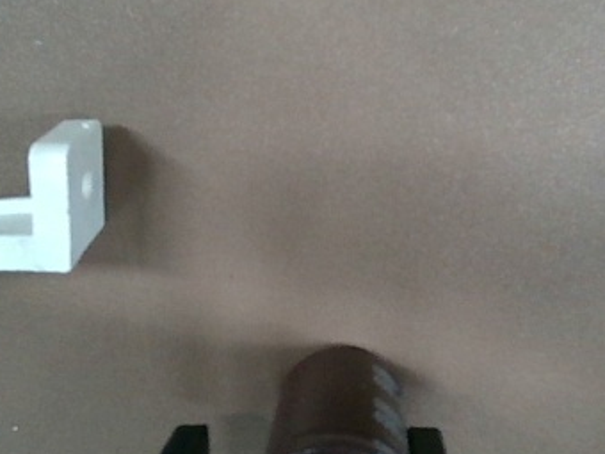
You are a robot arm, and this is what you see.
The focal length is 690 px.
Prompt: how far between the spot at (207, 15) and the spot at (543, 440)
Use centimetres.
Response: Approximately 12.2 centimeters.

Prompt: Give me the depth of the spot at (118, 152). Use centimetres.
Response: Depth: 14.8 centimeters.

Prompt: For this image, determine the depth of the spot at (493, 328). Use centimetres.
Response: 15.4 centimeters or so.

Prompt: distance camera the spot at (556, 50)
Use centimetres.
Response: Approximately 14.0 centimeters.

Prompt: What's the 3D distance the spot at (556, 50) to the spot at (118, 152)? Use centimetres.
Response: Straight line: 9.4 centimeters.

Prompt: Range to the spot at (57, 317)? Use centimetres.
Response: 15.7 centimeters, roughly.

